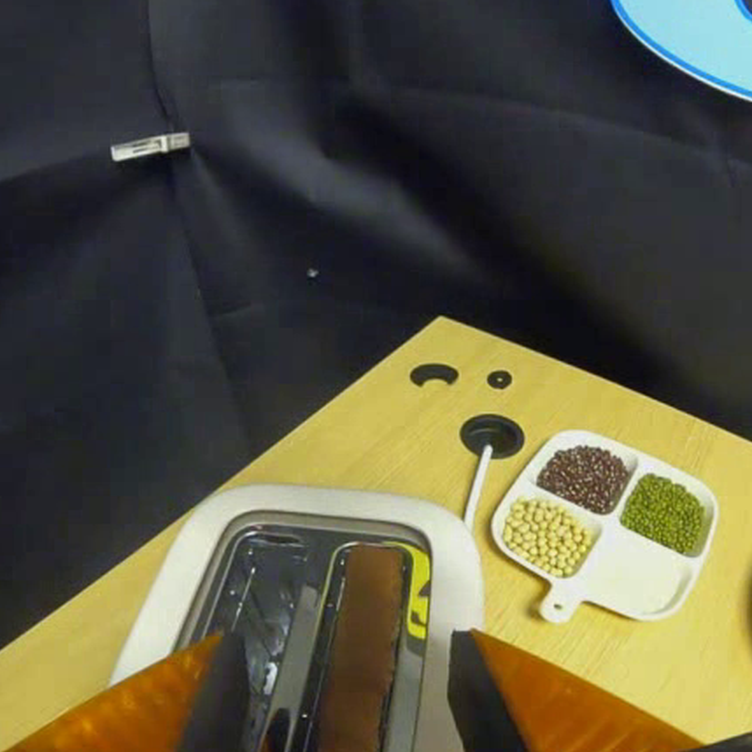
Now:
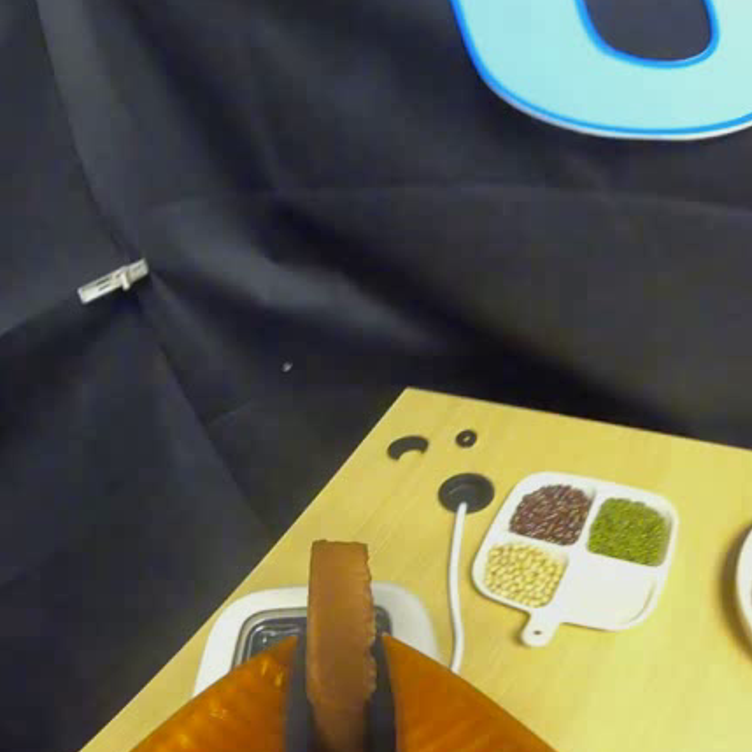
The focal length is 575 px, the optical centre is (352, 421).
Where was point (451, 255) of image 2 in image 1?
[533, 182]
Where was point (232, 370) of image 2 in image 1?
[254, 269]
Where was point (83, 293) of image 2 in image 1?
[115, 152]
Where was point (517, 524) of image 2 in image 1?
[547, 481]
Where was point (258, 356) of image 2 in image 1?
[286, 259]
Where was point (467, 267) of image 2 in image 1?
[546, 198]
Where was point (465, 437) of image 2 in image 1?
[498, 377]
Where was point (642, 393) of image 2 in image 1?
[694, 372]
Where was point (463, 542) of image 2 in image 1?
[485, 488]
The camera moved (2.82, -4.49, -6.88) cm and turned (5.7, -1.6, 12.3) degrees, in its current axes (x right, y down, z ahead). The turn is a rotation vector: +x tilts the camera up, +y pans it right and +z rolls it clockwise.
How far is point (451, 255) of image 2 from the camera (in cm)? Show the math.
In image 1: (533, 182)
Lens distortion: too large to triangulate
Depth by eye ~ 58.1 cm
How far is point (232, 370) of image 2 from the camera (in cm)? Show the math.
In image 1: (254, 269)
Lens distortion: too large to triangulate
Depth by eye ~ 85.3 cm
